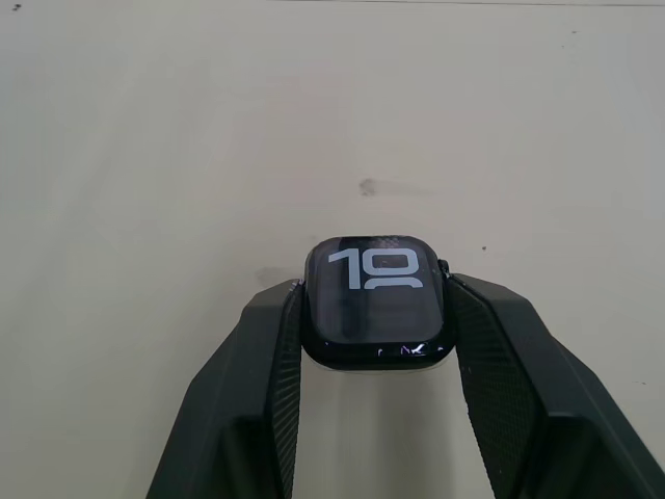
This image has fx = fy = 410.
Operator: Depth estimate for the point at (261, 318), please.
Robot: 2.9 in.
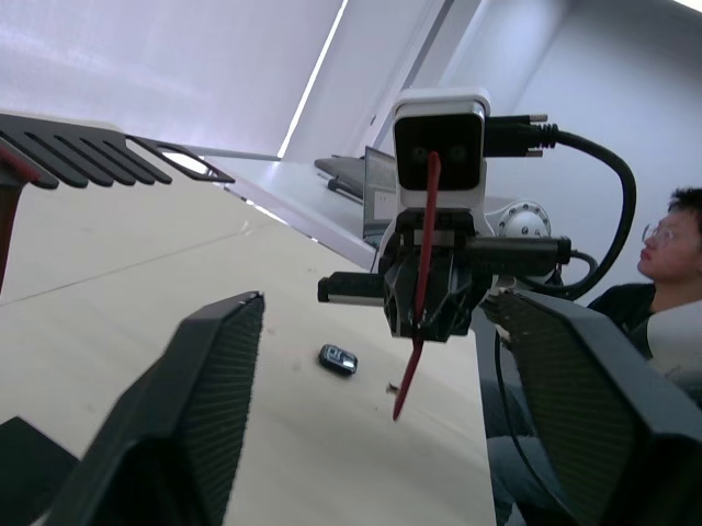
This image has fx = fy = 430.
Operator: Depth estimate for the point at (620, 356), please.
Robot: 2.5 in.
